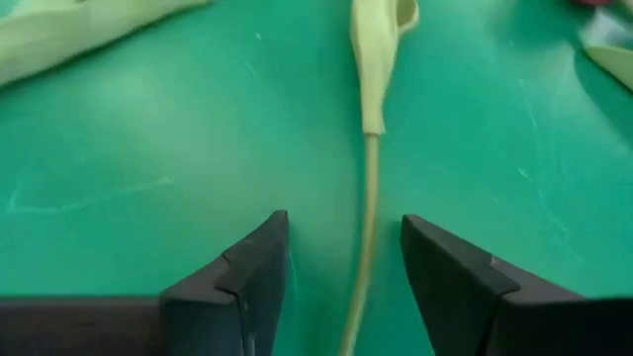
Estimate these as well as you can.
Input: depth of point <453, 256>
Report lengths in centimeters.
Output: 7.4 cm
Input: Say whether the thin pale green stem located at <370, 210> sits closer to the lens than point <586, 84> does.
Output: yes
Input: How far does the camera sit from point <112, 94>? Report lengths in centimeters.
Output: 11.2 cm
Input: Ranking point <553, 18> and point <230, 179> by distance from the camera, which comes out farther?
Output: point <553, 18>
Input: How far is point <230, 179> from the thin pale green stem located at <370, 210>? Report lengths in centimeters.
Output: 4.7 cm
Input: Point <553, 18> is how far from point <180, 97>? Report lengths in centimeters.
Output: 15.5 cm
